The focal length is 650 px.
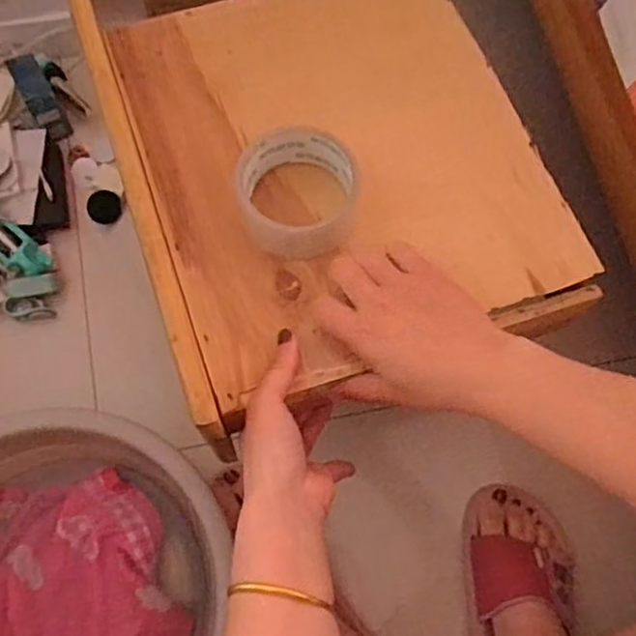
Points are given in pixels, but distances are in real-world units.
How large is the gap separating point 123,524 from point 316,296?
0.314 metres

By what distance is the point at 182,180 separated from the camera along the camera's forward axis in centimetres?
51.4

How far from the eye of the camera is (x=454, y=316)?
1.353ft

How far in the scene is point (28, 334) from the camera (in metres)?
0.713

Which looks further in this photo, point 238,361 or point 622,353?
point 622,353

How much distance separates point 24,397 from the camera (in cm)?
69.3

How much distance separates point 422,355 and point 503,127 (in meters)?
0.229

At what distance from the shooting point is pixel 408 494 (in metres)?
0.958

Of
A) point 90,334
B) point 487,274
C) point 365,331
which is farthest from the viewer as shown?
point 90,334

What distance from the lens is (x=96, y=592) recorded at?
0.603 m

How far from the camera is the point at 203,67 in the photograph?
0.548 metres

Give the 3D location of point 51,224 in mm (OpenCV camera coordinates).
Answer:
(-297, -104, 731)

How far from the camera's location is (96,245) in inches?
28.95

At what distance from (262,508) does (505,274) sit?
246 mm

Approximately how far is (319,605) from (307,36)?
44.5 centimetres

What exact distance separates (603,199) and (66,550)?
605 mm

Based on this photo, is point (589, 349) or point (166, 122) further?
point (589, 349)

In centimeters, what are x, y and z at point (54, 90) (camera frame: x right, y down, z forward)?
(-31.3, -27.1, 77.7)

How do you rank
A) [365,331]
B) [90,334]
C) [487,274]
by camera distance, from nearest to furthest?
[365,331] → [487,274] → [90,334]

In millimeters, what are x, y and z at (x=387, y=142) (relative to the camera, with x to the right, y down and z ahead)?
(55, -139, 519)

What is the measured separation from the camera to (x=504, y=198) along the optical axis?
0.504 meters

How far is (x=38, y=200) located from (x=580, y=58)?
58.1 centimetres

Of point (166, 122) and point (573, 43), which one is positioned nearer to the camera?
point (166, 122)
